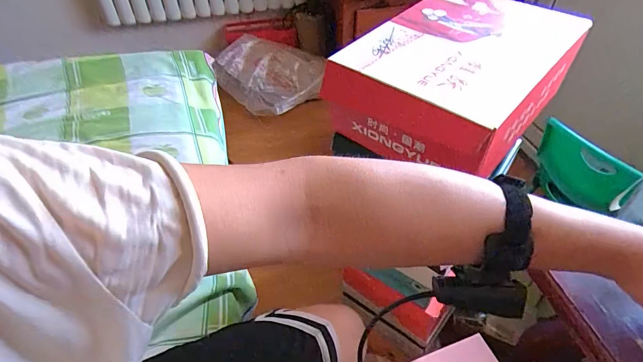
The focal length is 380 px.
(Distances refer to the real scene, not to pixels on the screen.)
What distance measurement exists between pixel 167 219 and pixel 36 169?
0.068 meters

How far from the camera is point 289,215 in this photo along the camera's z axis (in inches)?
10.14

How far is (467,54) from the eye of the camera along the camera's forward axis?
508mm

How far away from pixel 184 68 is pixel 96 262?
108.7 cm

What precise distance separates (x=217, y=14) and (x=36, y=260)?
167.7 cm

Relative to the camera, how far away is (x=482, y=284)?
1.039ft

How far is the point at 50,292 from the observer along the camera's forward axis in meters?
0.203

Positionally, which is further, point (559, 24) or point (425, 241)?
point (559, 24)

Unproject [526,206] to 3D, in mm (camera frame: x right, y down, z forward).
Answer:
(152, 19, 281)

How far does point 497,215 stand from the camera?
0.911ft

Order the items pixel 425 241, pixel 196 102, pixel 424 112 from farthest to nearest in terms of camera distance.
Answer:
pixel 196 102, pixel 424 112, pixel 425 241

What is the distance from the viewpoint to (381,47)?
50.9 cm

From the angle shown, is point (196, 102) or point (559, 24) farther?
point (196, 102)

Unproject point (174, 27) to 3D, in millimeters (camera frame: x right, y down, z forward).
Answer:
(-642, -674, 1669)

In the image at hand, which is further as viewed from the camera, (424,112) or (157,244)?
(424,112)

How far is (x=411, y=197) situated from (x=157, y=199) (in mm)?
167

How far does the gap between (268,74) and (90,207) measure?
1.611 m

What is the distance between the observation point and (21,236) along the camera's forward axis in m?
0.183

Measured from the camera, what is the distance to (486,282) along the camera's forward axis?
315mm

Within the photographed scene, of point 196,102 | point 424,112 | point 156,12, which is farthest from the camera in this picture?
point 156,12

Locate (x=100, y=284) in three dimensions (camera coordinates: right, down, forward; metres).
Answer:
(-0.122, 0.057, 0.210)

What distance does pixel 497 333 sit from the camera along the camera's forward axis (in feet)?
3.055

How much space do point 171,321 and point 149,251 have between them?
0.502 m
